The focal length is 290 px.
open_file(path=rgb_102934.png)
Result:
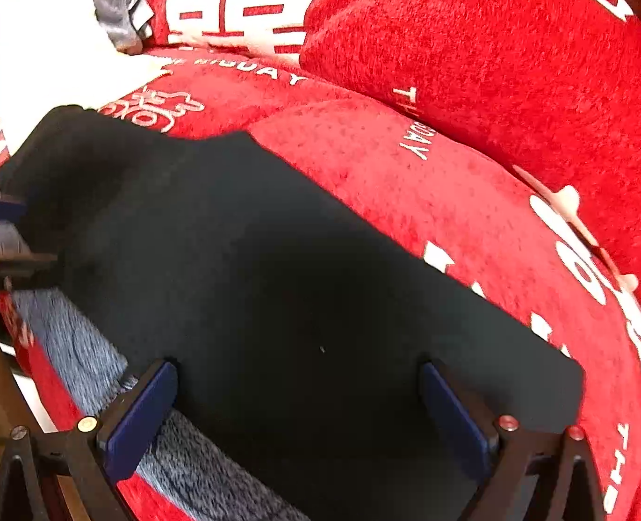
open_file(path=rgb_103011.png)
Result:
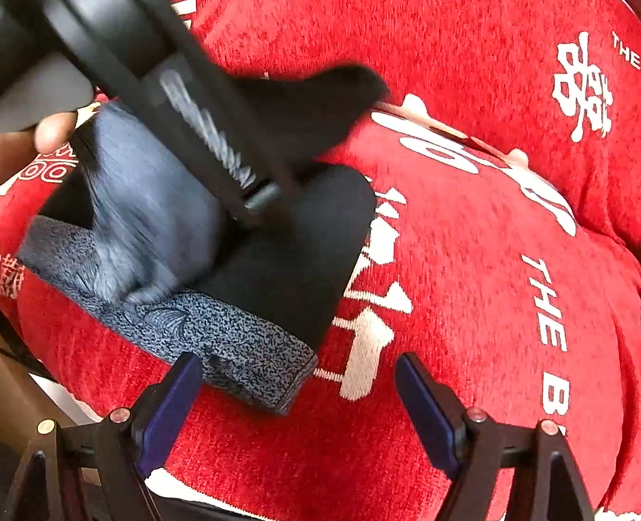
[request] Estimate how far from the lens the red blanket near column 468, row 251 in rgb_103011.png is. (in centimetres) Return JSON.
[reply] {"value_cm": 23.5}
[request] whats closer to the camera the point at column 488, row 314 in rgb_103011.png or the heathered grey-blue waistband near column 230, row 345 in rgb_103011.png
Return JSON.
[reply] {"value": "heathered grey-blue waistband near column 230, row 345 in rgb_103011.png"}
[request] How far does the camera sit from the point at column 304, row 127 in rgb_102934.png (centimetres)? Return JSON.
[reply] {"value_cm": 28.7}
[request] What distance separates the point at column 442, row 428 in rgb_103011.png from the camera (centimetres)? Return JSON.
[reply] {"value_cm": 6.8}
